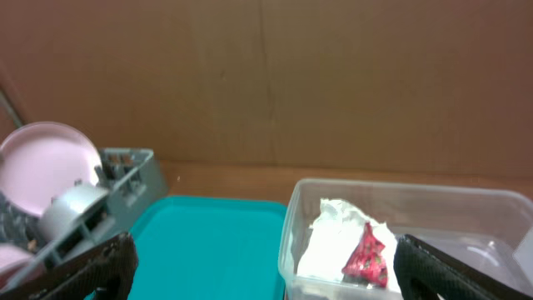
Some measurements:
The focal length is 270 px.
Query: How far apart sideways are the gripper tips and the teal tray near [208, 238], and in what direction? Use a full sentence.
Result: The lateral move that lines the hand up with the teal tray near [208, 238] is 102 millimetres left.
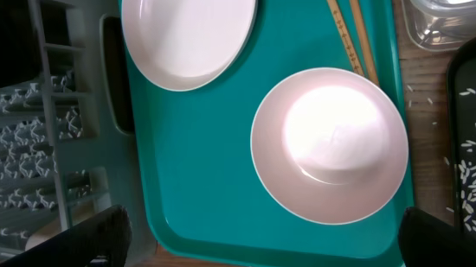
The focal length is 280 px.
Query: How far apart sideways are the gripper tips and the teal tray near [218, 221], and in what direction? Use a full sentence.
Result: The lateral move that lines the hand up with the teal tray near [218, 221] is 52 millimetres left.
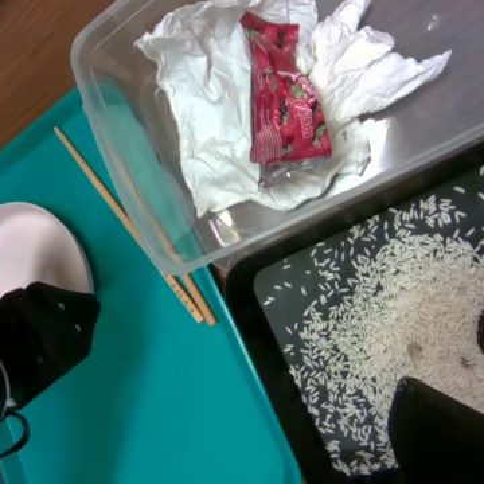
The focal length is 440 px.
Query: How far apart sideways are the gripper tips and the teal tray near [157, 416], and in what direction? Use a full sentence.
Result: The lateral move that lines the hand up with the teal tray near [157, 416] is 20 millimetres left.
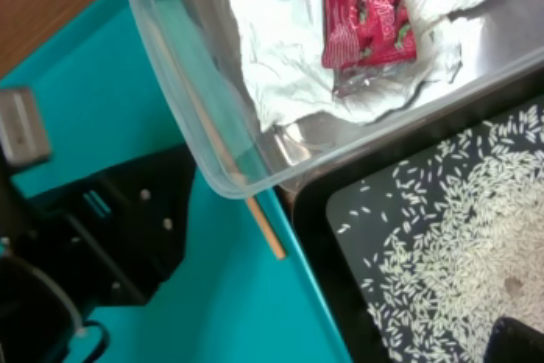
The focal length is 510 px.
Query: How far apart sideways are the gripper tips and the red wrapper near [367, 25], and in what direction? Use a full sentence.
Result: The lateral move that lines the hand up with the red wrapper near [367, 25] is 71 millimetres right.
